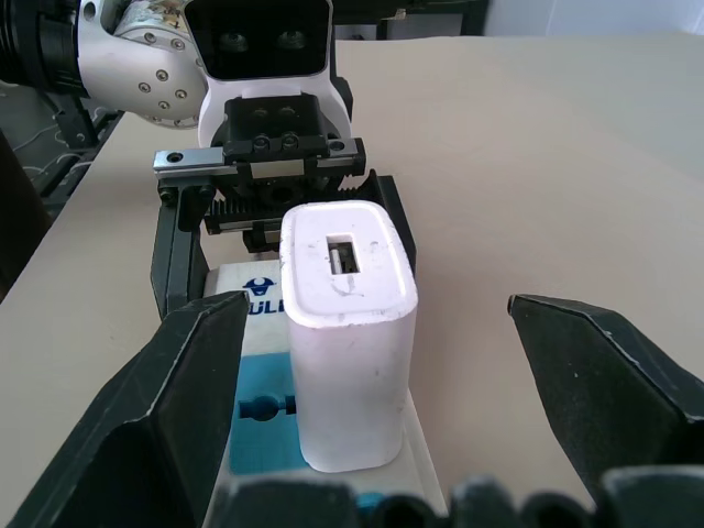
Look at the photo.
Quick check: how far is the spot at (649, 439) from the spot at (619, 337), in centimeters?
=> 1.5 centimeters.
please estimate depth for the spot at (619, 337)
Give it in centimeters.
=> 6.9 centimeters.
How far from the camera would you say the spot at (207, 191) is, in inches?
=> 6.3 inches.
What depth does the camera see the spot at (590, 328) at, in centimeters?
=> 7.3 centimeters.
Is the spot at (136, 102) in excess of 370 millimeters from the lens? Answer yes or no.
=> No.
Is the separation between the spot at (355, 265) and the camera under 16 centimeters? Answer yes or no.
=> Yes.
